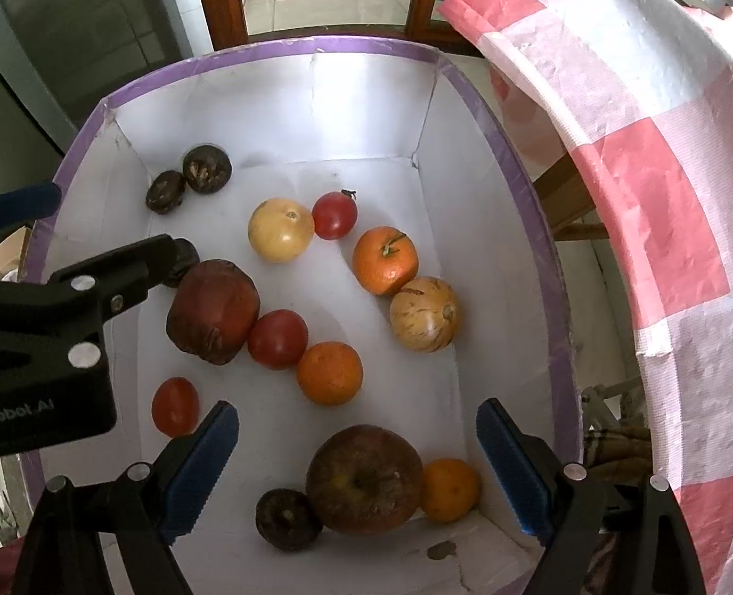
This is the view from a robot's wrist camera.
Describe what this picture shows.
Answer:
A robot's gripper is poised over a white-lined container holding assorted round fruits in red, orange, yellow and dark brown, with a checked cloth to the right.
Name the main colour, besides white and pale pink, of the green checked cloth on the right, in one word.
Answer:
Red
Check whether the brownish apple at pixel (365,478) lies at a greater depth than the red tomato at pixel (277,339). Write 1 for yes and 0 for no.
Answer:
0
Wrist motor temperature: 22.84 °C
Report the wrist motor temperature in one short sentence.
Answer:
The wrist motor temperature is 22.84 °C.
Depth reading at the spot at (367,594)? (in cm)
Answer:
11.3
Range to the spot at (628,431)? (in cm)
Answer:
20.2
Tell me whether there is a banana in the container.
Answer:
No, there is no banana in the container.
